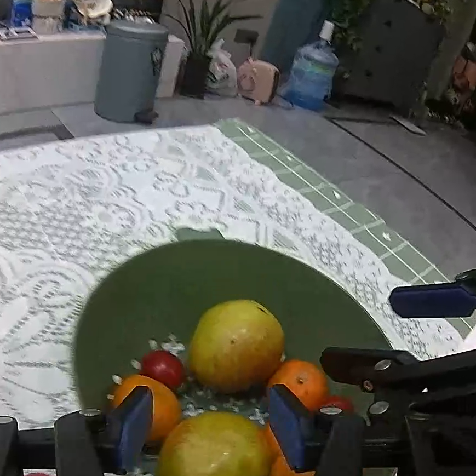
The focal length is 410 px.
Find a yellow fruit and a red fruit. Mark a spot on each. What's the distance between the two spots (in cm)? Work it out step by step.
Yellow fruit: at (236, 345), depth: about 25.8 cm
Red fruit: at (160, 365), depth: about 26.7 cm
Offset across the image: about 5.2 cm
Depth offset = 26.7 - 25.8 = 0.9 cm
Total distance = sqrt(offset across the image^2 + depth offset^2) = sqrt(5.2^2 + 0.9^2) = 5.3 cm
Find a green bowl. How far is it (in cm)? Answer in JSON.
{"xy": [157, 296], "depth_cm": 27.6}
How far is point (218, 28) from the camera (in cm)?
169.4
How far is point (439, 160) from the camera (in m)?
2.445
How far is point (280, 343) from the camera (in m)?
0.274
